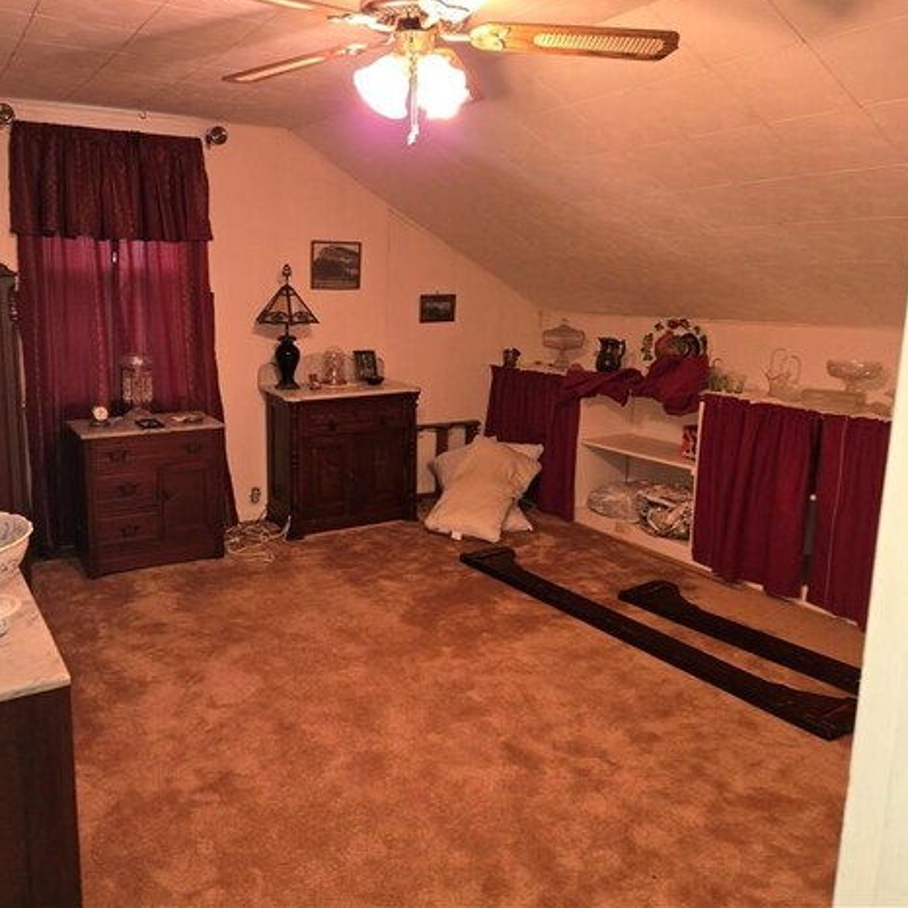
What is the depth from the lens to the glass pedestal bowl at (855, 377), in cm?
368.4
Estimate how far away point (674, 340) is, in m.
4.570
